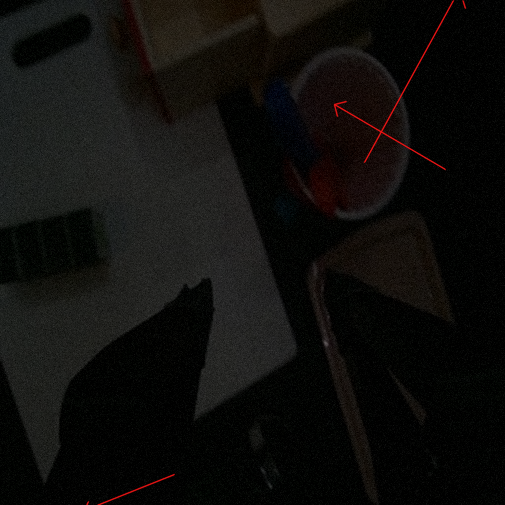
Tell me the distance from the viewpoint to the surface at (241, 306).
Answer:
Looks like 34.4 centimetres.
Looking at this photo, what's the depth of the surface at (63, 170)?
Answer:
It's about 31.3 centimetres away.
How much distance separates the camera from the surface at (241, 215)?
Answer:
It's roughly 34.0 centimetres from the lens.
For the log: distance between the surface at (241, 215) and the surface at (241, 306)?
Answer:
It's about 7.5 centimetres.
